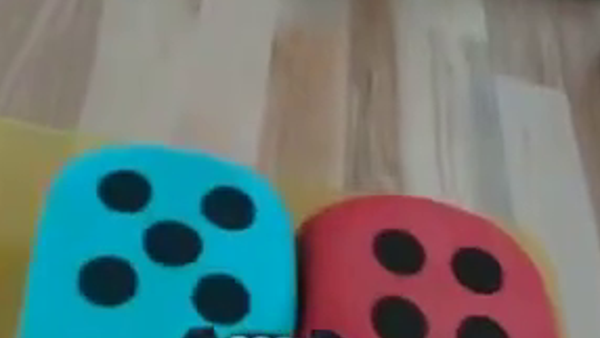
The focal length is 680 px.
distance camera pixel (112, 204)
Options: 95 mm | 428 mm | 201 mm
201 mm
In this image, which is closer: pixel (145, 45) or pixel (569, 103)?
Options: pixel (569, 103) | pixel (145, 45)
pixel (145, 45)
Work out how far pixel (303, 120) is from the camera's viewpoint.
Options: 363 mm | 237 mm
363 mm
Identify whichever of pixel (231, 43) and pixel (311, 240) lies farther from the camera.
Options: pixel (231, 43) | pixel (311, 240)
pixel (231, 43)
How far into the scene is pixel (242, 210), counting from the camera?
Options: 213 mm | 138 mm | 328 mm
213 mm
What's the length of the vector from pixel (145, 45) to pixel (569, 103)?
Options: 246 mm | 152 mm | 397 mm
246 mm
